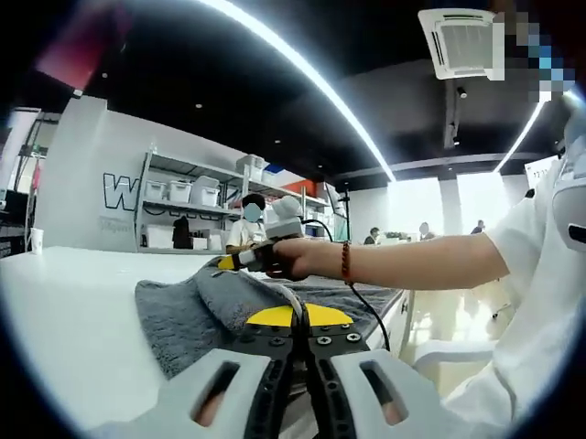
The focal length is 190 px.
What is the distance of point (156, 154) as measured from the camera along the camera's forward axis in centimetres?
174.5

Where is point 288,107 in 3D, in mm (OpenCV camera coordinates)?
(-113, -1721, 2624)

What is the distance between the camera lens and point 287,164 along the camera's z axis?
4.422m

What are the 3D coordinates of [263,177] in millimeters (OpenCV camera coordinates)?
(-567, -715, 3248)

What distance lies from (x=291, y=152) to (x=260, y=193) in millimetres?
1143

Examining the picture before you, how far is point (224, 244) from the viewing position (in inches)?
79.04

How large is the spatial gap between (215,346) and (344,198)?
7.553 ft

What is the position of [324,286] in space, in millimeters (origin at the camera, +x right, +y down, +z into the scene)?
(66, 157, 432)

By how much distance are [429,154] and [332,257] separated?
16.807ft

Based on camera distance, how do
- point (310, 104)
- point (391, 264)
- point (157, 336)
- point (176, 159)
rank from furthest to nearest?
point (310, 104), point (176, 159), point (391, 264), point (157, 336)

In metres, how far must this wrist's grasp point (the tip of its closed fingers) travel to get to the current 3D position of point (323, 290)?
0.291

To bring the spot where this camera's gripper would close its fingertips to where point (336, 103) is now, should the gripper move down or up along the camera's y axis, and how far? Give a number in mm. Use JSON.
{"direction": "up", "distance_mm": 1510}

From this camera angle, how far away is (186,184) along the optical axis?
2034mm

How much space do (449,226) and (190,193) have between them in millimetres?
6277

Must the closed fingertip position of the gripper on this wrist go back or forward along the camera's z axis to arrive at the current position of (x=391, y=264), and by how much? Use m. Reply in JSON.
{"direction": "forward", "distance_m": 0.118}

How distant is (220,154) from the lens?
317.0cm

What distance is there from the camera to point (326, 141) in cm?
364.7

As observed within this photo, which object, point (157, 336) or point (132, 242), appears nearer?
point (157, 336)

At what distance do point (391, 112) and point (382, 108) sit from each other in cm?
21.9

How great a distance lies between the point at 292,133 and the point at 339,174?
2350 mm

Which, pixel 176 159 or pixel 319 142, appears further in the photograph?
pixel 319 142

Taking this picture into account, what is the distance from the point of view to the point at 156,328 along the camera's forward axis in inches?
5.41

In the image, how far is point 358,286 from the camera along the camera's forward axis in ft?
1.381

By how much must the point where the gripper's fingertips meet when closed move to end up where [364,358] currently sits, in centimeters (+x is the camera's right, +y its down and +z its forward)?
(2.7, 0.0, -7.1)

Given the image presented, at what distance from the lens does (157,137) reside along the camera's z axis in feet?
7.176

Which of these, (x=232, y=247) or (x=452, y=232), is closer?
(x=232, y=247)

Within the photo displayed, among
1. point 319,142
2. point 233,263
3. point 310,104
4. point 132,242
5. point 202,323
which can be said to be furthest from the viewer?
point 319,142
